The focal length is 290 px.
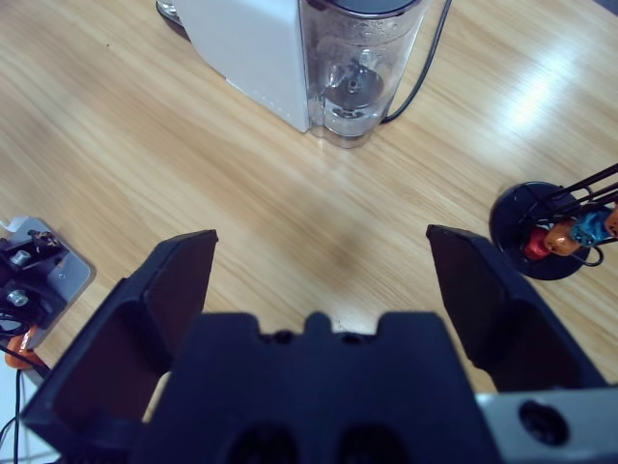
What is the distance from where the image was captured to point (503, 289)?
0.07 meters

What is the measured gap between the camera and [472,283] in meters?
0.09

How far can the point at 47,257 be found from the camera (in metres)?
0.30

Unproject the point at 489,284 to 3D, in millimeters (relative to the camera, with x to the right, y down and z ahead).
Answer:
(49, 11, 81)

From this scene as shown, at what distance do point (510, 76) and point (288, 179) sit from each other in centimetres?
30.8

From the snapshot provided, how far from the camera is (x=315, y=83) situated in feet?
0.86

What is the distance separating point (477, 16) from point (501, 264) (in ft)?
1.48

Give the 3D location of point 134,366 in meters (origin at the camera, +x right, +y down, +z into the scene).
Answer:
(-0.048, 0.032, 0.075)

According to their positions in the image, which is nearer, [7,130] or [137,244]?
[137,244]

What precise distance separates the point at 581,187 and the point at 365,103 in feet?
0.72

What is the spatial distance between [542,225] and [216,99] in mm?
393

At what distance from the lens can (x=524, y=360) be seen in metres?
0.07

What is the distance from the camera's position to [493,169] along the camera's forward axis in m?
0.33

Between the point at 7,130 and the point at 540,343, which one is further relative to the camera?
the point at 7,130

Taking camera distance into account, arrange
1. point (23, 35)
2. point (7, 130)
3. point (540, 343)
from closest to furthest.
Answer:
1. point (540, 343)
2. point (7, 130)
3. point (23, 35)

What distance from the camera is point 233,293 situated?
1.031 ft

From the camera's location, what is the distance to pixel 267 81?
0.967 feet

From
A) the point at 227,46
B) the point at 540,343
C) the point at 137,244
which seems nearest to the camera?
the point at 540,343

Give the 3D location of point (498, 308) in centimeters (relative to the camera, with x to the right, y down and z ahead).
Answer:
(4.8, 1.7, 7.6)

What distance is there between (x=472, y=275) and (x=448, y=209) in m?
0.26

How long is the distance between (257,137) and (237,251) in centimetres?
14.1

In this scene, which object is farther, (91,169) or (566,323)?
(91,169)

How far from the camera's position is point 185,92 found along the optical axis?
360 millimetres
